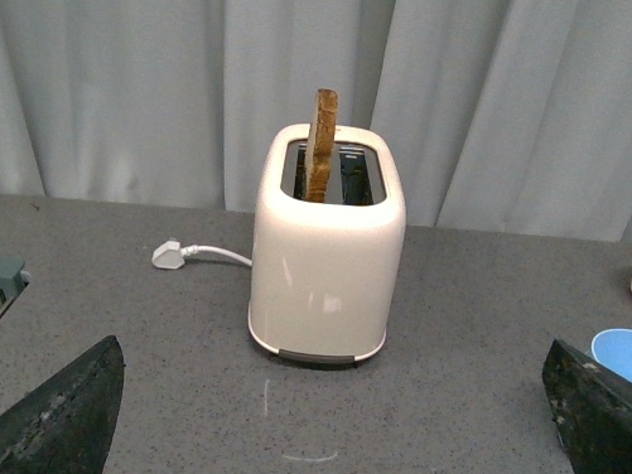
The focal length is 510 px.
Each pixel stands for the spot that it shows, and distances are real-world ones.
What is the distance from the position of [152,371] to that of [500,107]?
0.50 m

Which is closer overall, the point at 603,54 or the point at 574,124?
the point at 603,54

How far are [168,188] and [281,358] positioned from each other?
0.36m

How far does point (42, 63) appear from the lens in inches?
25.34

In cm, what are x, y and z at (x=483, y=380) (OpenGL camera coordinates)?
(16.1, -13.8, -48.7)

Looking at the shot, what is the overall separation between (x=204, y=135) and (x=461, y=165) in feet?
1.13

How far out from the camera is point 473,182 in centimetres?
69.3

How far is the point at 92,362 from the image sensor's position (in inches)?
3.31

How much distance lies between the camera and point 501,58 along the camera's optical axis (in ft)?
1.97

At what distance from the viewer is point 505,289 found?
0.62 meters

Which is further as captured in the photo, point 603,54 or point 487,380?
point 603,54

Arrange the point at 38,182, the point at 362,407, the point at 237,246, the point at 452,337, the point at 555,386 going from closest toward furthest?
the point at 555,386 → the point at 362,407 → the point at 452,337 → the point at 237,246 → the point at 38,182

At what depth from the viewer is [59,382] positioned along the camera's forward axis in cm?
7.8

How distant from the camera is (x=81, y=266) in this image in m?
0.59

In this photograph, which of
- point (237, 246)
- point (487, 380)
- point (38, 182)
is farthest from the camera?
point (38, 182)

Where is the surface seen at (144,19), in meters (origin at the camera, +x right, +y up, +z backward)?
(-0.207, 0.261, -0.604)

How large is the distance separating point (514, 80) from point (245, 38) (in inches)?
12.72

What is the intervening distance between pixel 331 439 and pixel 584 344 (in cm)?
30.9

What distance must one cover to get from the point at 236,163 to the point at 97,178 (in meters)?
0.21

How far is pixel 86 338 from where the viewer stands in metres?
0.48

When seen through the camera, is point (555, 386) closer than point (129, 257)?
Yes

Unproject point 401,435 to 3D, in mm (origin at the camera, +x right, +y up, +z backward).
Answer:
(72, -168, -422)

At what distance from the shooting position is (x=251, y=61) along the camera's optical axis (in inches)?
24.73
